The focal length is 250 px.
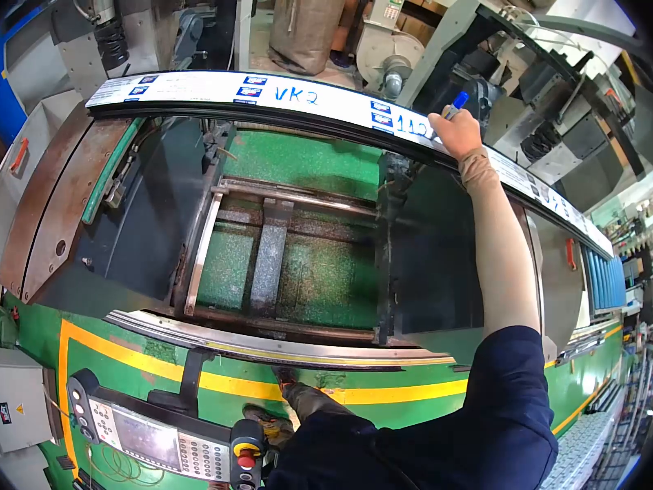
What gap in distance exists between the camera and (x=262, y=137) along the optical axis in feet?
6.655

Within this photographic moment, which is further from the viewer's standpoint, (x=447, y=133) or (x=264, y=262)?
(x=264, y=262)

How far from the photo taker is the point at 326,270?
1.596 meters

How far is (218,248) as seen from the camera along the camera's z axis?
1.510m

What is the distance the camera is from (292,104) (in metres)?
0.381

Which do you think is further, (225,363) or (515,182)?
(225,363)

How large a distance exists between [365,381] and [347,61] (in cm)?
278.8

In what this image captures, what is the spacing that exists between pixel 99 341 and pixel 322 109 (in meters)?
1.800

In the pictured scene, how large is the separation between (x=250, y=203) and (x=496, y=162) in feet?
4.739

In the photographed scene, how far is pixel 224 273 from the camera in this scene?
1464mm

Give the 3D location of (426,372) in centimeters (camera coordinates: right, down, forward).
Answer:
(62.6, 78.9, 133.0)

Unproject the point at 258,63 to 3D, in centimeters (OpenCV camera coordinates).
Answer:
(-62.1, -170.3, 184.1)

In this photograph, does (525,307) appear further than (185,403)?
No

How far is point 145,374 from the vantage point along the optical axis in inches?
45.32

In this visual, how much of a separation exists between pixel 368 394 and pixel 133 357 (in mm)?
1503

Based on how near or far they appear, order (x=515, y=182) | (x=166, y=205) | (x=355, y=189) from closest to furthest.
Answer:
(x=515, y=182)
(x=166, y=205)
(x=355, y=189)

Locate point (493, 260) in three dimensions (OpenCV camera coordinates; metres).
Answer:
(0.236, 0.022, 0.298)

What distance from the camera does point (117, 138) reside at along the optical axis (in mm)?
340

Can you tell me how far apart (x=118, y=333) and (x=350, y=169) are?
2.131m

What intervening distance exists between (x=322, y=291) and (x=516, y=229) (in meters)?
1.332

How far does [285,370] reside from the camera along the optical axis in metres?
1.335

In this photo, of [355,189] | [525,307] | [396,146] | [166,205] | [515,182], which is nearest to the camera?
[525,307]

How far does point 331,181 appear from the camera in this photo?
1944 mm
